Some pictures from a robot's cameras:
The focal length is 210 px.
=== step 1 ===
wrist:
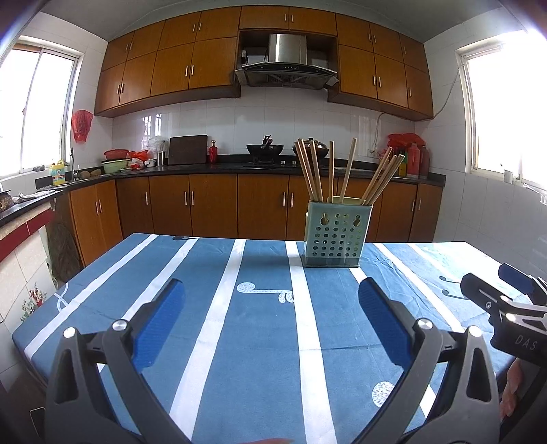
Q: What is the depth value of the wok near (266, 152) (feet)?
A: 5.3
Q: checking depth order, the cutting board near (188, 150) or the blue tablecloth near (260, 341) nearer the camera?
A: blue tablecloth
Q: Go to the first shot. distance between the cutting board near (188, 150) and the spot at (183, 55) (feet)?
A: 3.2
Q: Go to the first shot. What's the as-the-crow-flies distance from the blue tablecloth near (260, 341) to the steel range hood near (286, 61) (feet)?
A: 5.9
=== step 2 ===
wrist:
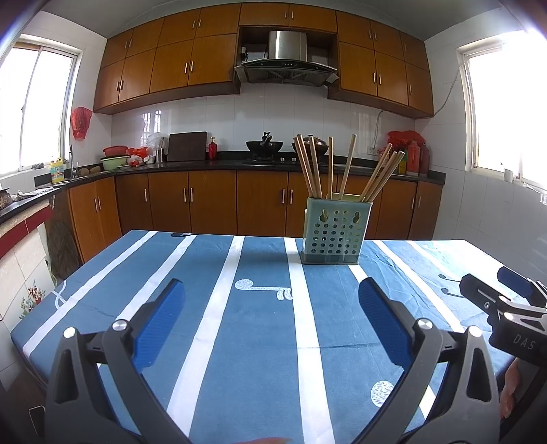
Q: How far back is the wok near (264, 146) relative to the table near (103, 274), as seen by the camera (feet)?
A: 4.2
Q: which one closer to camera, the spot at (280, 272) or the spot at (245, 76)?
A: spot at (280, 272)
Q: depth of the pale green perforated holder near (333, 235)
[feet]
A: 1.4
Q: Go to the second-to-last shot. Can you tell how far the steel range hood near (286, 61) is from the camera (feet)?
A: 4.3
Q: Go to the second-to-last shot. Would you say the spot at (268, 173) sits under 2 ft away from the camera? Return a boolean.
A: False
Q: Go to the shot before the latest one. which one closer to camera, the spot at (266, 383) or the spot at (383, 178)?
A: spot at (266, 383)
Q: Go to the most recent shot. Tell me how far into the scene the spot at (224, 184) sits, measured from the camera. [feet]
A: 5.0
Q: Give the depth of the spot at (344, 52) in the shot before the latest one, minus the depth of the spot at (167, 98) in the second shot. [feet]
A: -1.0
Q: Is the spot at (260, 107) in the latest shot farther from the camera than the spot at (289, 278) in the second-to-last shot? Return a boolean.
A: True
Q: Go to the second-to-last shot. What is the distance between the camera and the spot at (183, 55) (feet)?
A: 4.4
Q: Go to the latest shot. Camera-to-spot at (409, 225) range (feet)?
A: 5.4
